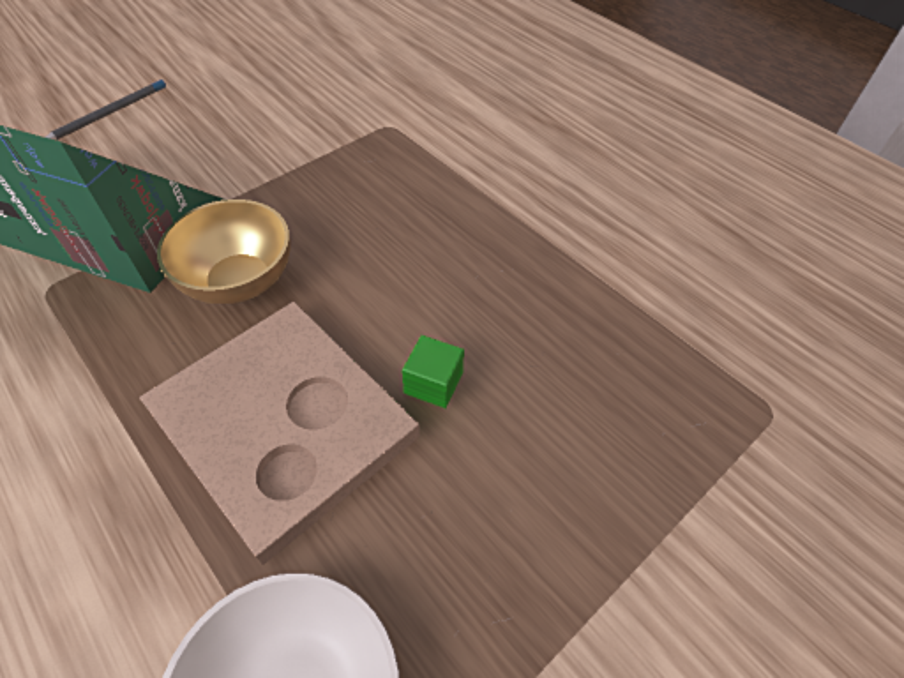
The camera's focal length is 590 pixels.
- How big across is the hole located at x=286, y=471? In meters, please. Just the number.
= 0.033
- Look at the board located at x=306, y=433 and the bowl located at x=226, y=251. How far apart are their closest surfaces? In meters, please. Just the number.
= 0.019
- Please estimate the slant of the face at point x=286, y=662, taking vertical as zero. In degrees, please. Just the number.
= 90
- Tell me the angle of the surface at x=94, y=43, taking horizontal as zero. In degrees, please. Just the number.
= 0
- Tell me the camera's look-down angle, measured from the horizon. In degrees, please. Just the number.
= 54
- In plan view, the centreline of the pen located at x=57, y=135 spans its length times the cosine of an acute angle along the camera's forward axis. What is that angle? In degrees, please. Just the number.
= 38
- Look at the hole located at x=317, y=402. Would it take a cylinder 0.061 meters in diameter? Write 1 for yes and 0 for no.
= 0
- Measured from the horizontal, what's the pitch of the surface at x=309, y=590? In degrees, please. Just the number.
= 62
